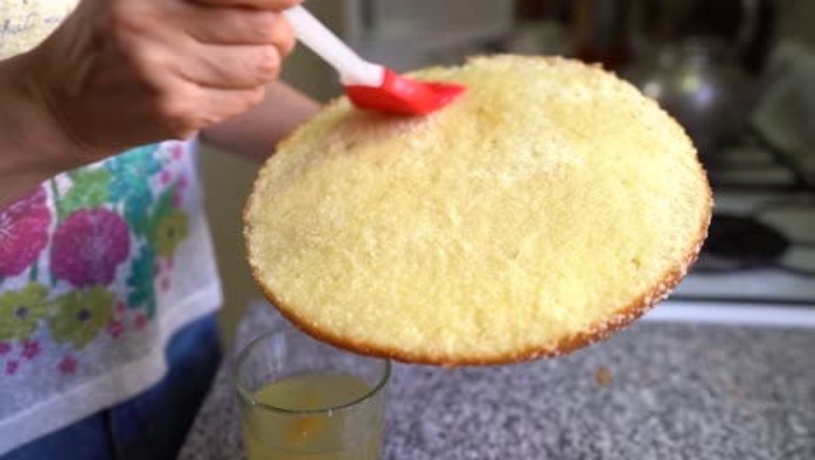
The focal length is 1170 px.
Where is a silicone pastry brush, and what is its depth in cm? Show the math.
Location: (370, 74)
Opposite edges: (284, 13), (434, 110)
Apparent size = sqrt((434 - 284)^2 + (110 - 13)^2) = 179 px
Actual size ≈ 8.6 cm
Distance = focal length * actual size / apparent size = 1170 * 8.6 / 179 = 56.2 cm
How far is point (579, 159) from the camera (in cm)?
54.2
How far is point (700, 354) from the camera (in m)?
0.731
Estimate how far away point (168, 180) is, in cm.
71.4
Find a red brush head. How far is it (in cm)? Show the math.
Location: (403, 94)
Opposite edges: (345, 93), (464, 91)
Apparent size = sqrt((464 - 345)^2 + (93 - 91)^2) = 119 px
Actual size ≈ 5.8 cm
Distance = focal length * actual size / apparent size = 1170 * 5.8 / 119 = 57.0 cm
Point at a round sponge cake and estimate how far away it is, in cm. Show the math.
Location: (481, 216)
Opposite edges: (248, 251), (707, 185)
Apparent size = sqrt((707 - 248)^2 + (251 - 185)^2) = 464 px
Actual size ≈ 21.0 cm
Distance = focal length * actual size / apparent size = 1170 * 21.0 / 464 = 53.0 cm
